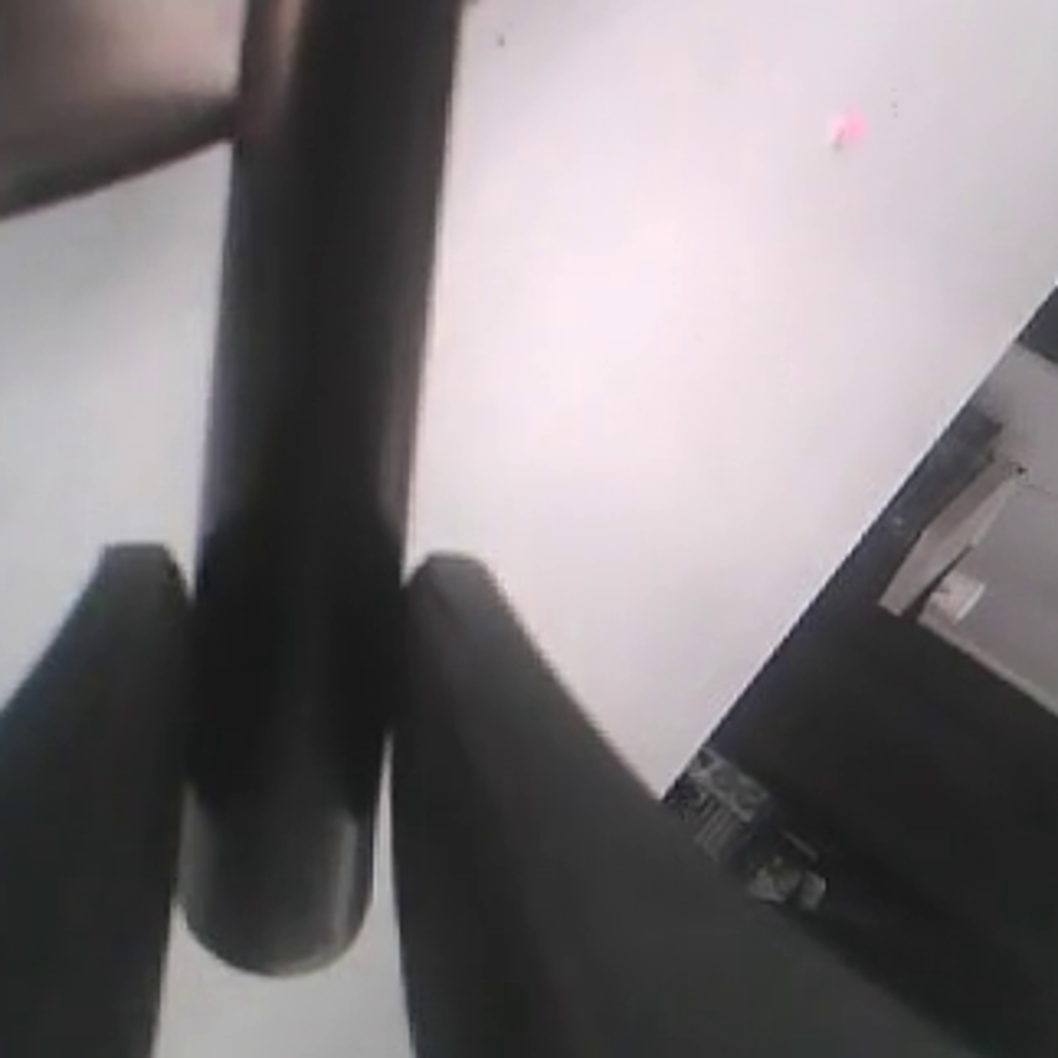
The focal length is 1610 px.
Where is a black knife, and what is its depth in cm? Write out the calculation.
Location: (329, 276)
Opposite edges: (223, 281), (425, 302)
Apparent span = √((425 − 223)² + (302 − 281)²) = 203 px
True span ≈ 1.4 cm
Distance from the camera = focal length × true span / apparent span = 1610 × 1.4 / 203 = 11.1 cm
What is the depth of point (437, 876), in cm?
9.3
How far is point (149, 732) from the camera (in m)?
0.09
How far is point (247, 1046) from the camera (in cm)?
29.2
